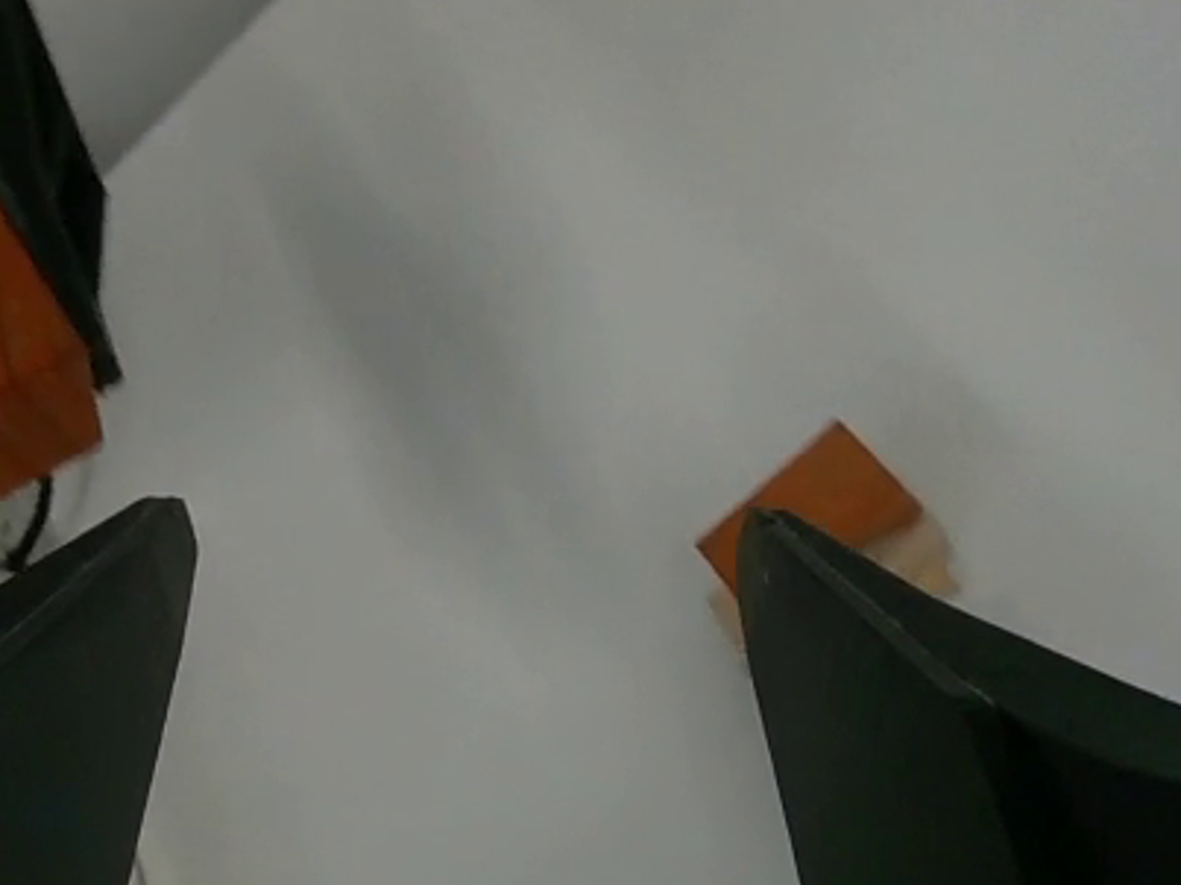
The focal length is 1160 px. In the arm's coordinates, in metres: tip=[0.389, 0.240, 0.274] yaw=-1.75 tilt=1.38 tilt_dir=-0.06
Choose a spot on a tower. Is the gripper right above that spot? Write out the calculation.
Tower: at (827, 499)
Where the gripper would land: (945, 797)
Error right in the image ≈ -0.004 m
Error up in the image ≈ 0.078 m
Image right, in the arm's axes = (cos(yaw), sin(yaw)) = (cos(-1.75), sin(-1.75)) = (-0.178, -0.984)
Image up, in the arm's axes = (-sin(yaw), cos(yaw)) = (0.984, -0.178)
Move = error right * image right + error up * image up = -0.004 * (-0.178, -0.984) + 0.078 * (0.984, -0.178) = (0.077, -0.010) m
Target = tip + move = (0.389, 0.240) + (0.077, -0.010) = (0.466, 0.230) m
Length of the move = sqrt(0.077^2 + (-0.010)^2) = 0.078 m
Lined up (within 0.02 m)? 0.078 >= 0.02, so no
